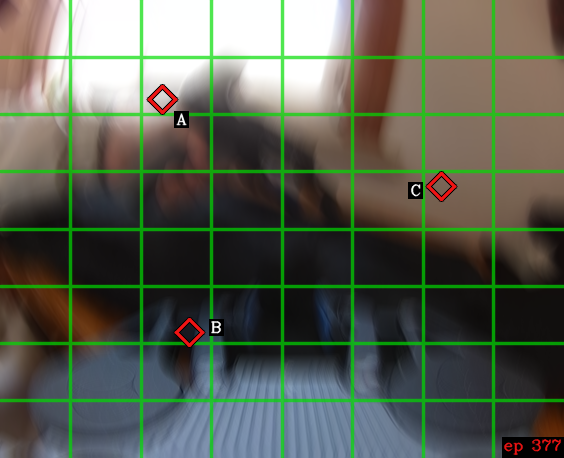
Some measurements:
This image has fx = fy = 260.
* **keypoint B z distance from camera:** 8.2 cm
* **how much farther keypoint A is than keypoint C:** 32.7 cm
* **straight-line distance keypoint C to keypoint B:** 44.8 cm
